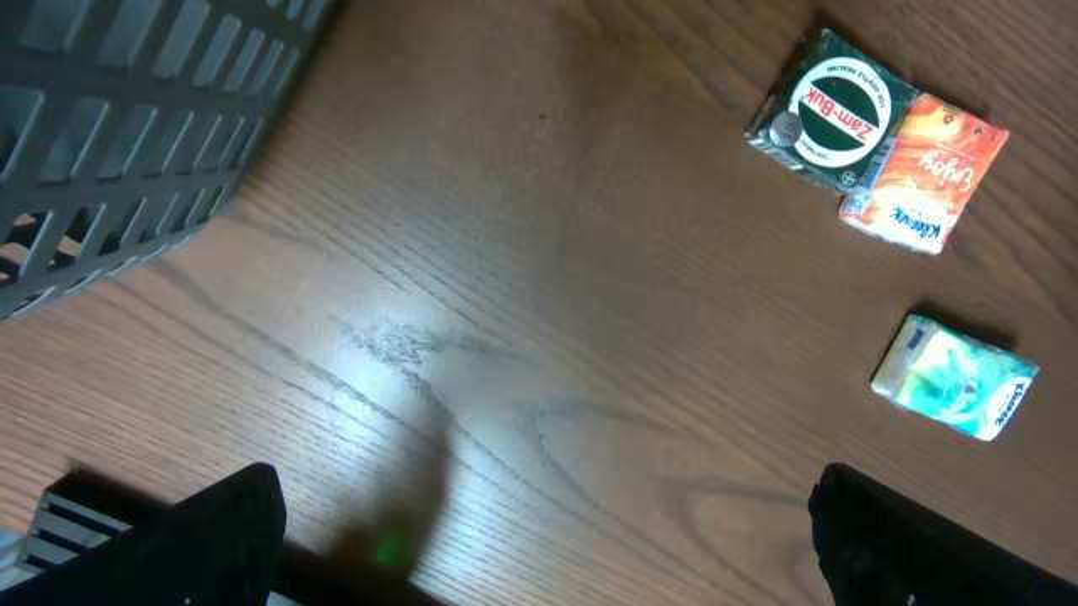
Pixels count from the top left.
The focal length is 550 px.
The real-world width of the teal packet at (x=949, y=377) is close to 5 centimetres.
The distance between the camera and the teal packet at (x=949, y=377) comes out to 32 centimetres.
